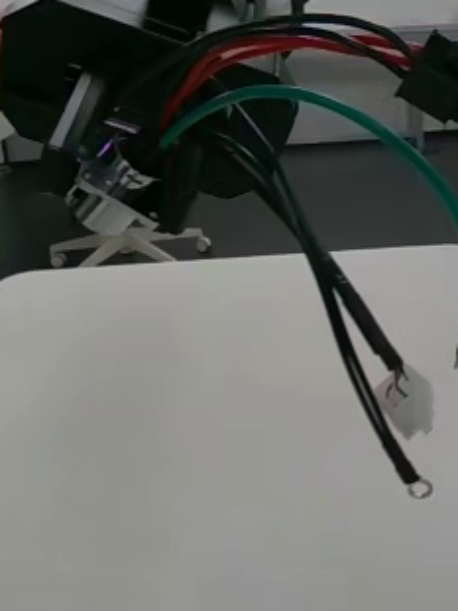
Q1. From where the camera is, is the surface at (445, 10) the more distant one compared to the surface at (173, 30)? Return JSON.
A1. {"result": true}

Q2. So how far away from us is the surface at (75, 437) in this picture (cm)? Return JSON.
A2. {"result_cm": 77.1}

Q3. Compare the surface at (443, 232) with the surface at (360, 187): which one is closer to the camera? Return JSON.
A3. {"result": "surface at (443, 232)"}

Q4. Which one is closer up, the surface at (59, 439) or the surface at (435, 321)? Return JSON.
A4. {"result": "surface at (59, 439)"}

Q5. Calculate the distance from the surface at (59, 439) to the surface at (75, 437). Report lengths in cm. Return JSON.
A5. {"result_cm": 1.5}

